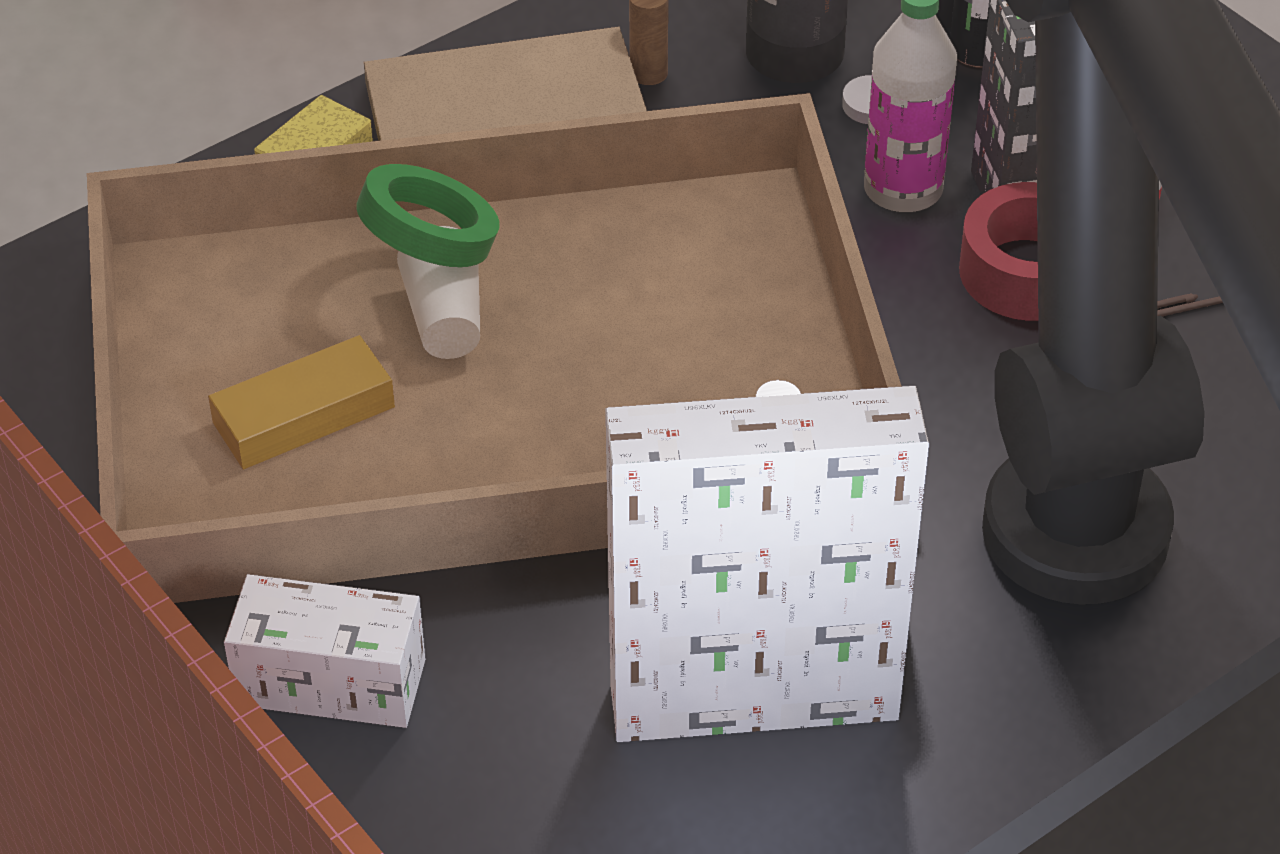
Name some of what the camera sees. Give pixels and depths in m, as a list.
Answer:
- box (503, 85): 2.398 m
- cup (443, 305): 2.166 m

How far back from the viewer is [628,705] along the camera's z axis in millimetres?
1924

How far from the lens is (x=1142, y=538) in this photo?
6.676 feet

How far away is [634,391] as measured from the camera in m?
2.181

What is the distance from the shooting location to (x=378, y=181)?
2.187m

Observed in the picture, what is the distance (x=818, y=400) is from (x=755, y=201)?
58.1cm

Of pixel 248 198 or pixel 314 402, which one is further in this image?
pixel 248 198

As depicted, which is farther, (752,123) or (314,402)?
(752,123)

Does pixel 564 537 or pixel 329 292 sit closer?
pixel 564 537

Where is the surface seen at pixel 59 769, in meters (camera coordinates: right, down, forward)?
(-0.486, 0.287, 2.317)

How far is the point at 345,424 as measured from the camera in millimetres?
2152

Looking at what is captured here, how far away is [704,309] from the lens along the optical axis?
2.242m

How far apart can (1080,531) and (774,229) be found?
430mm

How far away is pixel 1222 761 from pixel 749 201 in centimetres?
71.0

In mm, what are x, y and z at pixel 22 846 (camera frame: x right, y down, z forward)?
(-591, 401, 2645)

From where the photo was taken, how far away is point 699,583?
6.011ft

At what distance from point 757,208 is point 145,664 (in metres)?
0.704

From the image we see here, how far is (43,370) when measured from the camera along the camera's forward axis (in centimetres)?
220.3
